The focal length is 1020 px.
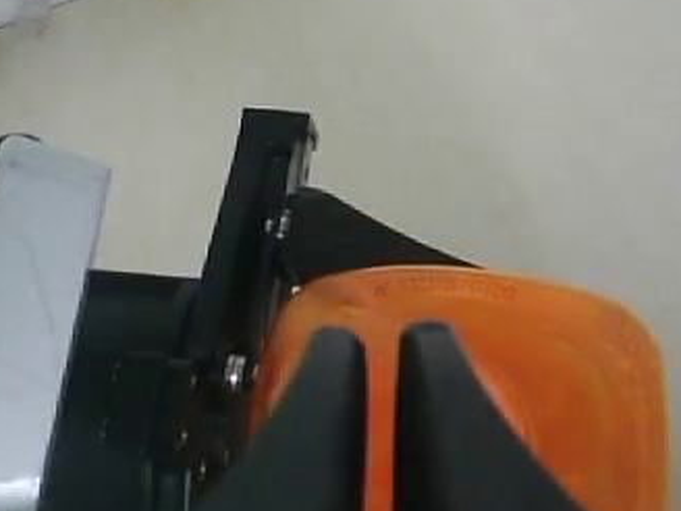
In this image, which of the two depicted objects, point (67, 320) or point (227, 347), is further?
point (227, 347)

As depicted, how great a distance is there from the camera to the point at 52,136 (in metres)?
0.70

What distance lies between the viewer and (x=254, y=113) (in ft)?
1.02

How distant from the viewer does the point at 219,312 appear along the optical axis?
0.842 feet

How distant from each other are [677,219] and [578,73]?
13.4 cm

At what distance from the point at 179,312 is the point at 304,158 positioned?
2.76 inches

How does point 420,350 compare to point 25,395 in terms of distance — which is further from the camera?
point 25,395

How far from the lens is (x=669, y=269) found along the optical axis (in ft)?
1.60

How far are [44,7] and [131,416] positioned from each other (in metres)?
0.64

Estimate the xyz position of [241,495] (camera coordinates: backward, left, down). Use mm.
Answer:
(-83, 8, 18)

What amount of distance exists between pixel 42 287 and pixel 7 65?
615 mm

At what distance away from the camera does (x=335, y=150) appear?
611 millimetres

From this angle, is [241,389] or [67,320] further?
[241,389]

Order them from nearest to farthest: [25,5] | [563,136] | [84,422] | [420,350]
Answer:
1. [420,350]
2. [84,422]
3. [563,136]
4. [25,5]

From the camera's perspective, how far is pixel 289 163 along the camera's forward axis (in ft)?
0.98

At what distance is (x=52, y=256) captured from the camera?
22.3cm

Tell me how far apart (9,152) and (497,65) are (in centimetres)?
44.7

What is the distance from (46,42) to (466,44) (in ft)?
1.12

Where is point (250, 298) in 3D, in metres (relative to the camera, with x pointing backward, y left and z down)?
(-0.270, 0.023, 0.011)

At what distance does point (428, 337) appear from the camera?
11.4 centimetres

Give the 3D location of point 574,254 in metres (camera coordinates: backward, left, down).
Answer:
(-0.509, -0.116, 0.000)

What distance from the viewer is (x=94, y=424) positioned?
23.9 centimetres

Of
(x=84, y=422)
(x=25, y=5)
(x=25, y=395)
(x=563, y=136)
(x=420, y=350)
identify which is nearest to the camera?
(x=420, y=350)
